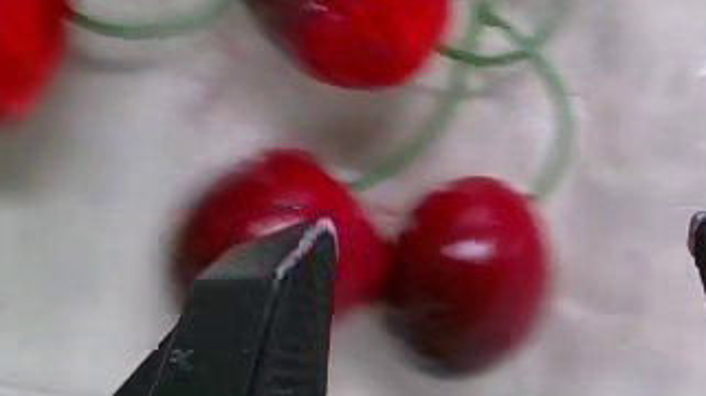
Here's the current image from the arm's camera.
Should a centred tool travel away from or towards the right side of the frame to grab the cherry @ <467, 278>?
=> towards
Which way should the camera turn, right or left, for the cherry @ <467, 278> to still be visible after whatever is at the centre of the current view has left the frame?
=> right
